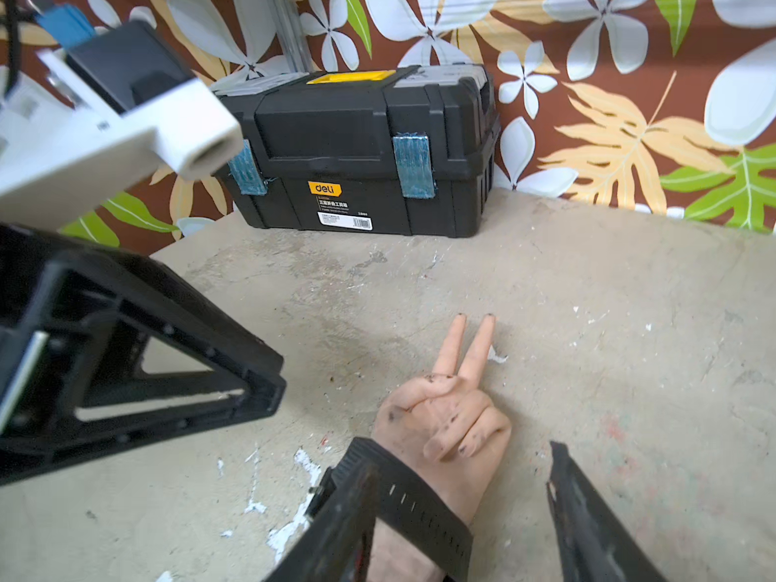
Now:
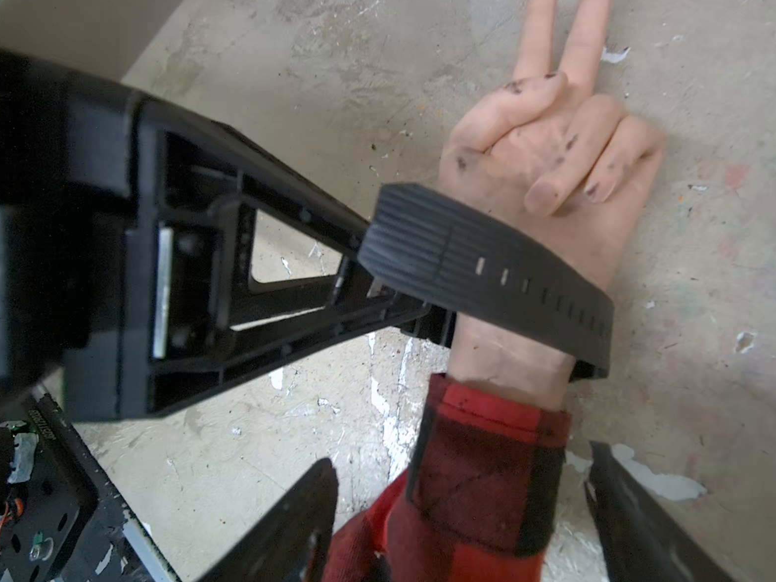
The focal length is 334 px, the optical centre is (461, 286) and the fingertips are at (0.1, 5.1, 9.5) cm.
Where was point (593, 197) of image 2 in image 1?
[462, 453]
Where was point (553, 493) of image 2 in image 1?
out of view
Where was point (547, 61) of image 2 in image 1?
[453, 362]
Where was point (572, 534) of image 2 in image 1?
out of view
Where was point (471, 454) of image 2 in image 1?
out of view
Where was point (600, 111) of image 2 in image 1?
[473, 402]
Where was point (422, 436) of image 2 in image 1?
out of view
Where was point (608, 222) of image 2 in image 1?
[472, 471]
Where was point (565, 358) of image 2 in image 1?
[437, 570]
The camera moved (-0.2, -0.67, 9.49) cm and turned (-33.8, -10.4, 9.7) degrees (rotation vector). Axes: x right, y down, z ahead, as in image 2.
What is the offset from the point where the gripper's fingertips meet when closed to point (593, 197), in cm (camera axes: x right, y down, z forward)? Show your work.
Same point in image 1: (462, 453)
Lens distortion: small
Corrected for the turn = (462, 453) rotated by (33.8, 10.4, -9.7) degrees = (532, 238)
Disparity in x = 532 - 593 = -61 px
Pixels from centre = 532 - 461 = 71 px
Depth = (focal length * move right - pixels from centre * move ahead) / disparity = (334 * (-0.2) - 71 * 9.49) / (-61) = (-66.8 - 673.79) / (-61) = -740.59 / (-61) = 12.1 cm
Right of the camera ~ 4.8 cm
Down from the camera ~ -3.0 cm
Offset = (right, down, depth) - fingertips = (4.8, -3.0, 12.1) - (0.1, 5.1, 9.5) = (4.7, -8.1, 2.6) cm
Would the fingertips close on that exact spot? no
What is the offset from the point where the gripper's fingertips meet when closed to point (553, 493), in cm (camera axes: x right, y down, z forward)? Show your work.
Same point in image 1: out of view, so can't triangulate
Depth by eye ~ 11.4 cm
Right of the camera ~ 3.1 cm
Down from the camera ~ 6.6 cm
Offset = (right, down, depth) - fingertips = (3.1, 6.6, 11.4) - (0.1, 5.1, 9.5) = (3.0, 1.5, 1.9) cm
Would the fingertips close on that exact spot? no
